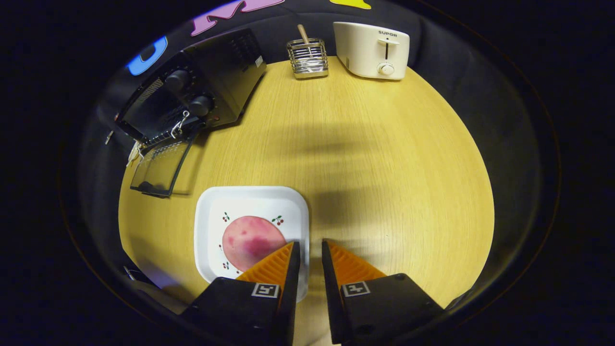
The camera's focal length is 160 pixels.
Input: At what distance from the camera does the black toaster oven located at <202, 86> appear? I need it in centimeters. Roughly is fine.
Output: 13 cm.
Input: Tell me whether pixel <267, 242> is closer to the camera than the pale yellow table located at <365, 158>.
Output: Yes.
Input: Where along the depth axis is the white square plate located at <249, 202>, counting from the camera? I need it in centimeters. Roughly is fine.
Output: 18 cm.
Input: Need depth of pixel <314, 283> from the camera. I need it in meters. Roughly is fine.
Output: 0.13 m.
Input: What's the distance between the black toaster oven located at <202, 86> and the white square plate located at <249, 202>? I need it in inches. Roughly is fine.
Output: 8 in.
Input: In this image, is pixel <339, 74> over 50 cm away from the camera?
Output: No.
